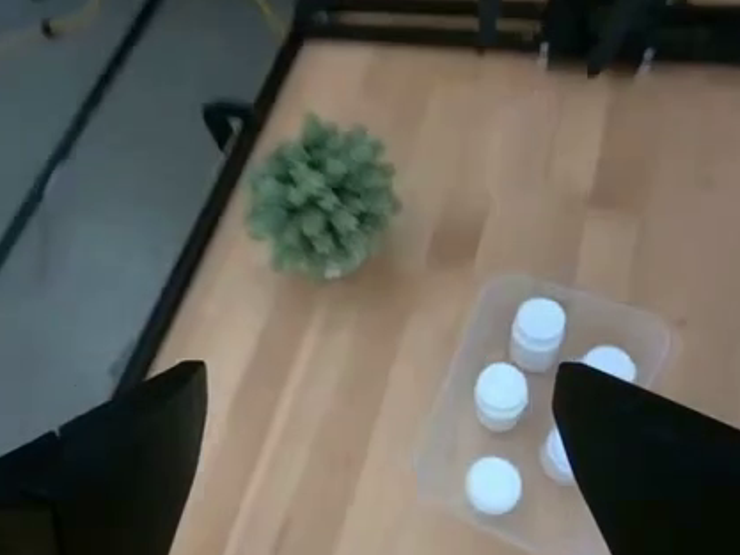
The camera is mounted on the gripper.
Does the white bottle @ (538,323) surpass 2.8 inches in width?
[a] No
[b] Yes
a
